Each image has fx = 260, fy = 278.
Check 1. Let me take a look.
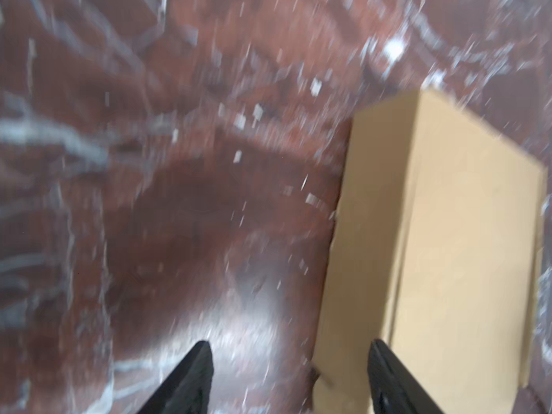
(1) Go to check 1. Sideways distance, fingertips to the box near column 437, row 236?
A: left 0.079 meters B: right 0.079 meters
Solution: B
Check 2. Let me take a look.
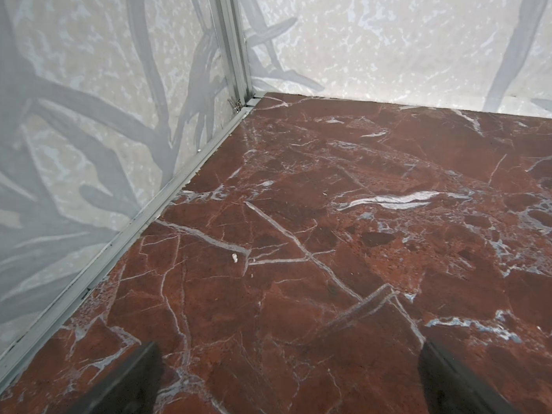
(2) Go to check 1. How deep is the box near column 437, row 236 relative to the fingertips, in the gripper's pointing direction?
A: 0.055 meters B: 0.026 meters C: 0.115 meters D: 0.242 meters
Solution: A
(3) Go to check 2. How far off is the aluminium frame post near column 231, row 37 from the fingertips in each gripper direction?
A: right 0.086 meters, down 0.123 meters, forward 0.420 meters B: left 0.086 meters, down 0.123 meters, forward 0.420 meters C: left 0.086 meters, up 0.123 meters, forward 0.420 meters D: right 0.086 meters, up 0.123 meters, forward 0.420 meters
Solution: C
